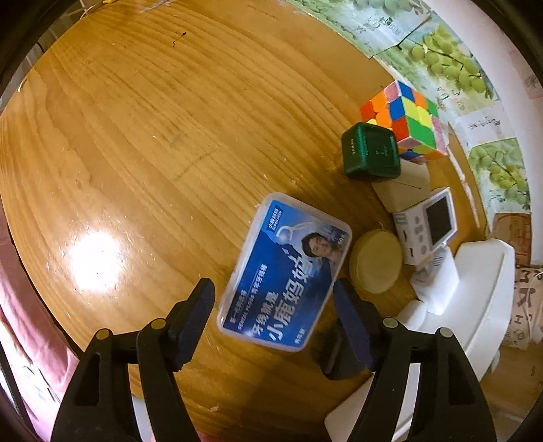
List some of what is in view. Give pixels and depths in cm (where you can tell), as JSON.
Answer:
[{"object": "wooden table", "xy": [135, 135], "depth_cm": 12.3}, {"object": "white bin", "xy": [481, 292]}, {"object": "blue-labelled clear plastic case", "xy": [285, 270]}, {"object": "round gold disc", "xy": [375, 263], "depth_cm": 14.5}, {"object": "green box", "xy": [369, 153], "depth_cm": 11.6}, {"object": "colour cube", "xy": [407, 119], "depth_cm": 11.0}]

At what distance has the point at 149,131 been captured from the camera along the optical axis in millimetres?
125

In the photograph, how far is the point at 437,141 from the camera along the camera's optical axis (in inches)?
4.61

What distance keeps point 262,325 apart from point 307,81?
0.19 m

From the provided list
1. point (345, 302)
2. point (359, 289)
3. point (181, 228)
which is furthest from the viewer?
point (359, 289)

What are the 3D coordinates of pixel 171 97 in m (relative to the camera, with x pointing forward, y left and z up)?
(0.127, 0.079, 0.102)

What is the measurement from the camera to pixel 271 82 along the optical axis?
143 millimetres

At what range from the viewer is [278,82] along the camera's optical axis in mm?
144

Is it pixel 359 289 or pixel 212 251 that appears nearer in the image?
pixel 212 251

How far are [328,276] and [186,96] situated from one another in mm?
165

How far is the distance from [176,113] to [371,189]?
0.17 metres

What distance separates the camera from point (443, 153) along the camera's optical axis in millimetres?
119

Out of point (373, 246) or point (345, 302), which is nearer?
point (345, 302)

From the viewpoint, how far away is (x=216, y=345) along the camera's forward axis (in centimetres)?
13.8

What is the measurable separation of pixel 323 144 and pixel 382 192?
62 mm

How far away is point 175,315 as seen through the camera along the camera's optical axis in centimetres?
7.7

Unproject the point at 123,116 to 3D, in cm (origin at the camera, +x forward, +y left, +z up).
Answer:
(11.9, 12.0, 9.0)

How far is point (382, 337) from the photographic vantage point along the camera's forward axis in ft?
0.21
